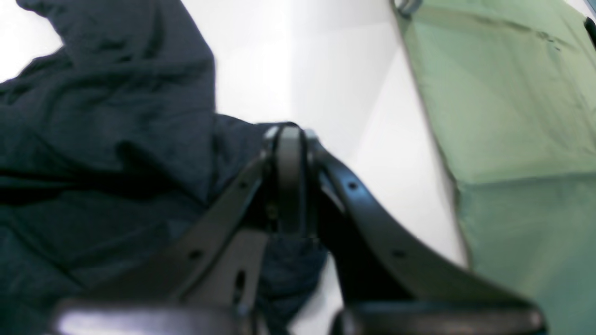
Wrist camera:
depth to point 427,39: 0.365 metres
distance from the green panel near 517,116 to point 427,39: 0.164 metres
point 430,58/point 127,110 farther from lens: point 430,58
